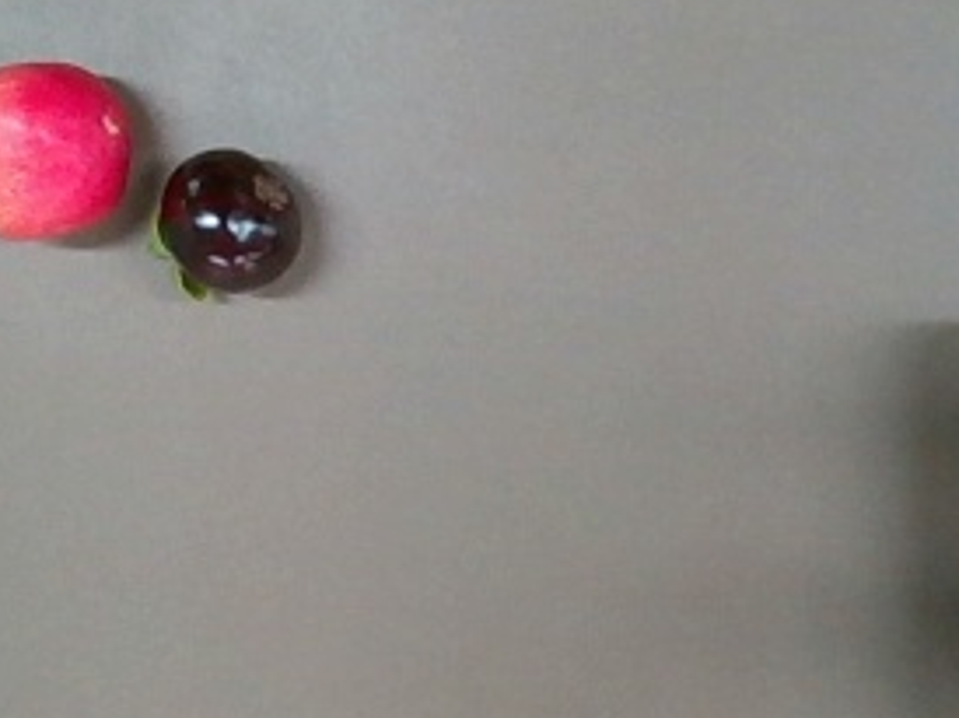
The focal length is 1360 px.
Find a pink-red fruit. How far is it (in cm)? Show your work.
Position in the image: (33, 152)
Endpoints: (29, 64), (29, 239)
Size in the image = 239 - 64 = 175 px
Physical size ~ 7.1 cm
Depth = focal length * physical size / size in the image = 1360 * 7.1 / 175 = 55.2 cm
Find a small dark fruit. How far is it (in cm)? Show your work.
Position in the image: (225, 225)
Endpoints: (155, 222), (299, 222)
Size in the image = 299 - 155 = 144 px
Physical size ~ 5.9 cm
Depth = focal length * physical size / size in the image = 1360 * 5.9 / 144 = 55.7 cm
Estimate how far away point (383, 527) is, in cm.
62.7
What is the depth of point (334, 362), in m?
0.617
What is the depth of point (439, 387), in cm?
61.6
